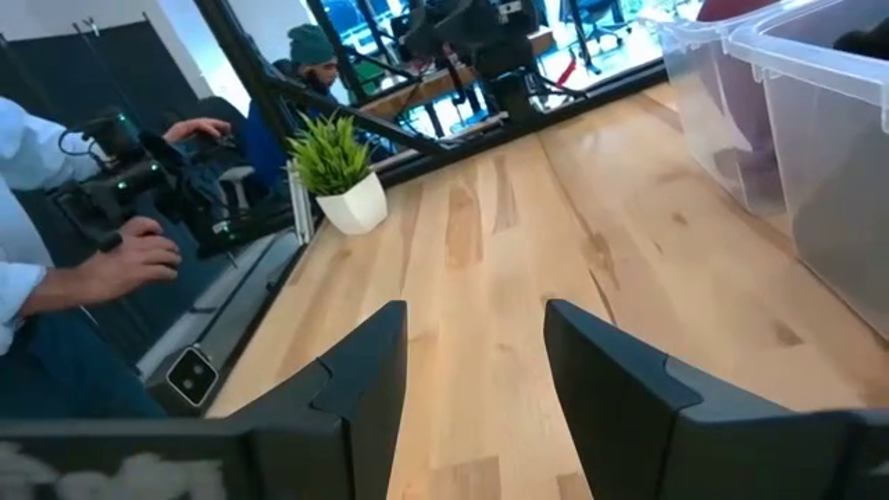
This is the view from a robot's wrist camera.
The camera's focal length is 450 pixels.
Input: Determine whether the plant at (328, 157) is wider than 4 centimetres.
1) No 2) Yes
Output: 2)
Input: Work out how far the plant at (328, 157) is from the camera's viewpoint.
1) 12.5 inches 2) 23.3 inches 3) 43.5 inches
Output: 2)
